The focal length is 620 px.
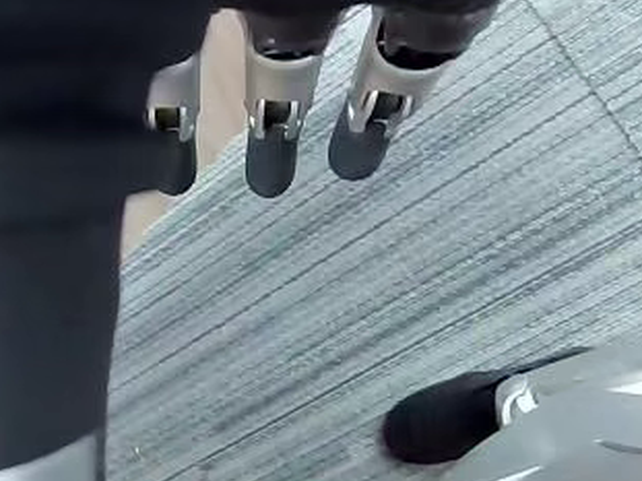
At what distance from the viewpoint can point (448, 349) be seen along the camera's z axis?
58.4cm

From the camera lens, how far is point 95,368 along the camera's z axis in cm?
6.1

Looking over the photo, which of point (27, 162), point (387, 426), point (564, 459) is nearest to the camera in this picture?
point (27, 162)

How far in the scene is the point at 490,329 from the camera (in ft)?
1.901

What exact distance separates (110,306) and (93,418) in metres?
0.012

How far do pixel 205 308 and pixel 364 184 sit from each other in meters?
0.197

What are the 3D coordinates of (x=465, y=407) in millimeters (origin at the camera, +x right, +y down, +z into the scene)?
(119, 142, 548)

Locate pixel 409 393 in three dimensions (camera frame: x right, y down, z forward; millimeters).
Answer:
(79, 139, 583)

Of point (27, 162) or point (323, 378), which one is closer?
point (27, 162)

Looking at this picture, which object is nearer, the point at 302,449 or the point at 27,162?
the point at 27,162

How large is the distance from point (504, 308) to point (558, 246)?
6.5 cm

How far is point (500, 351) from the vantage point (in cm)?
57.3

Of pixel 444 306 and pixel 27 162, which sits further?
pixel 444 306

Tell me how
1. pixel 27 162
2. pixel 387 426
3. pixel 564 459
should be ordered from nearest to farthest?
pixel 27 162
pixel 564 459
pixel 387 426

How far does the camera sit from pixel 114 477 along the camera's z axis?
2.015 ft

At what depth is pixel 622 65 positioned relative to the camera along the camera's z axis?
2.002 ft

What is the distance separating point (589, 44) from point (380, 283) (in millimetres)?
260

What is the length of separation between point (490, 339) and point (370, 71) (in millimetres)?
460

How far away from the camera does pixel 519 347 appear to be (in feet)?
1.873

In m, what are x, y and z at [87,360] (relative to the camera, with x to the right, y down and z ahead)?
(-0.023, 0.012, 0.059)

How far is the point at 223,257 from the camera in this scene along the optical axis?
0.648 metres

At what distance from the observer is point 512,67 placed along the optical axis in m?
0.629

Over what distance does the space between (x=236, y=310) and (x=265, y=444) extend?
5.45 inches
